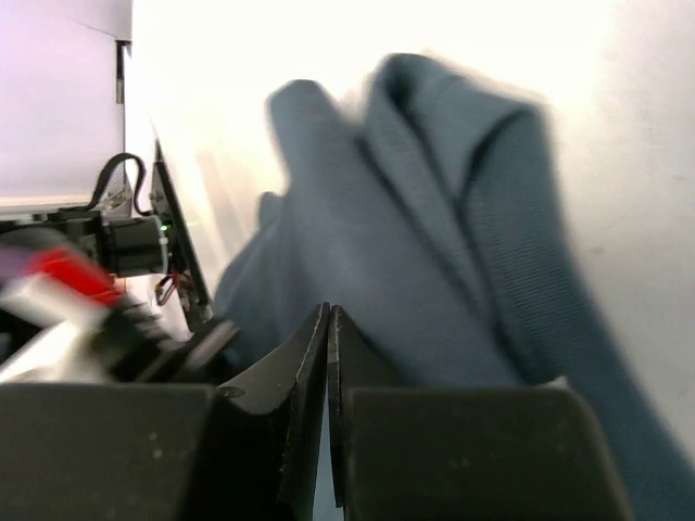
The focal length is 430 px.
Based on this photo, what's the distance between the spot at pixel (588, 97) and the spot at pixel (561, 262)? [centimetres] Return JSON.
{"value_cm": 4.0}
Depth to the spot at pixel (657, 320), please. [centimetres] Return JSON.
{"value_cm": 9.3}
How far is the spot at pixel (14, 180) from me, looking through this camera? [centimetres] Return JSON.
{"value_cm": 66.8}
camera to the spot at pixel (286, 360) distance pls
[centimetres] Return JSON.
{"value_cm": 9.2}
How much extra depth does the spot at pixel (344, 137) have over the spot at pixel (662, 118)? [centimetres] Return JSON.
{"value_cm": 6.0}
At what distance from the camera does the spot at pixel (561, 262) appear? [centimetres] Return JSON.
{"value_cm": 10.7}
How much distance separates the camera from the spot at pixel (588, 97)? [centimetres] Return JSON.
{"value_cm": 9.9}
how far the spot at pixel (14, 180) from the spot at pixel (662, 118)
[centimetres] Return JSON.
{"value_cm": 83.8}
